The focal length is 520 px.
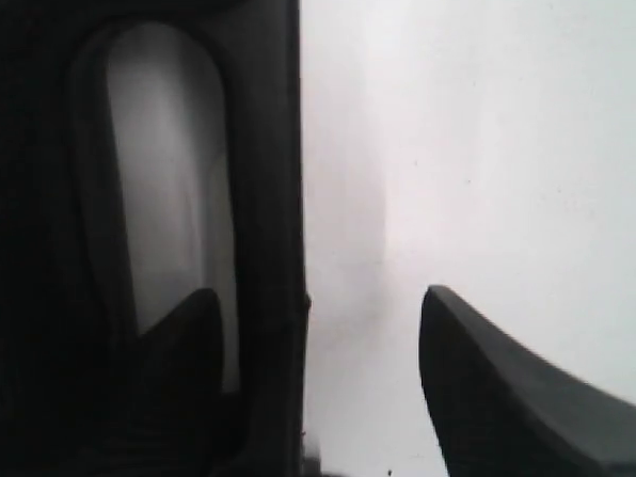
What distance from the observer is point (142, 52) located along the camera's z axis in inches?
4.64

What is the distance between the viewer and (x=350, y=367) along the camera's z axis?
0.535ft

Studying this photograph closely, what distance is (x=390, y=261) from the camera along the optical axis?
5.97 inches

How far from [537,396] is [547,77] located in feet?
0.314

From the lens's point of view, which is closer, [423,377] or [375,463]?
[423,377]

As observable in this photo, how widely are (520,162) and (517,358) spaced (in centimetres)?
7.7

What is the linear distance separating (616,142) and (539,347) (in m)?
0.068

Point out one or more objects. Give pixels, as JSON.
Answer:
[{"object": "handle bar", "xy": [267, 189]}]

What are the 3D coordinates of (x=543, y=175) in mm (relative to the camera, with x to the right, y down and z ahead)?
(64, -18, 149)

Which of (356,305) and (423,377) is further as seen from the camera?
(356,305)

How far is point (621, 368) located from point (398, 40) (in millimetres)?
136

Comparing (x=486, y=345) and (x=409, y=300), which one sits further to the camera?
(x=409, y=300)

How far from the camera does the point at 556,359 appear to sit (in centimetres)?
17.7

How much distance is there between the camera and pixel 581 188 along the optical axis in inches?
6.03

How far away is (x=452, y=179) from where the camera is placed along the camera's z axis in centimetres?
14.5

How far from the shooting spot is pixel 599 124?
0.146 metres

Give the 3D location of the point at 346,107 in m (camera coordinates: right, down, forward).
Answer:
(0.007, -0.033, 0.132)

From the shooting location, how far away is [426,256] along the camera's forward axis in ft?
0.502
